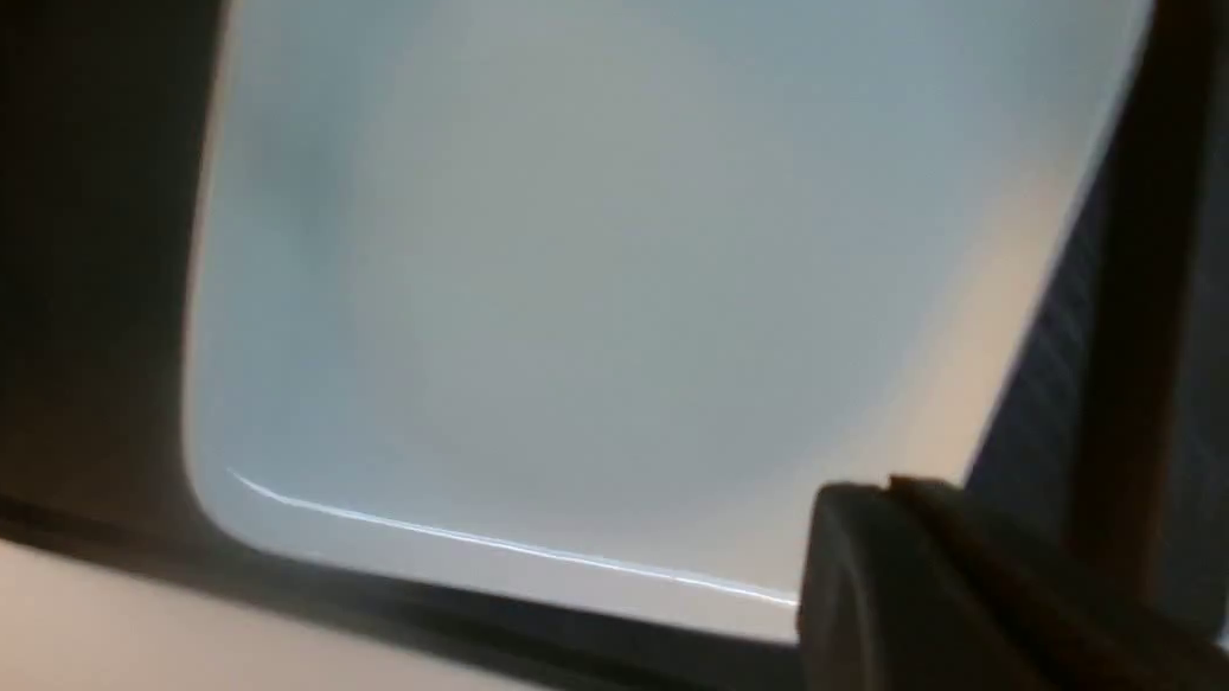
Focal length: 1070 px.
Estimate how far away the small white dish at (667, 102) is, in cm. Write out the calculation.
Actual size ≈ 27.5 cm
Opposite edges: (208, 142), (1053, 261)
Size in pixels = sqrt((1053 - 208)^2 + (261 - 142)^2) = 853 px
Distance from the camera = focal length * actual size / size in pixels = 1070 * 27.5 / 853 = 34.5 cm
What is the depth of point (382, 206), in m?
0.354
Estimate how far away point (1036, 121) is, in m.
0.346
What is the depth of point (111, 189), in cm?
36.0
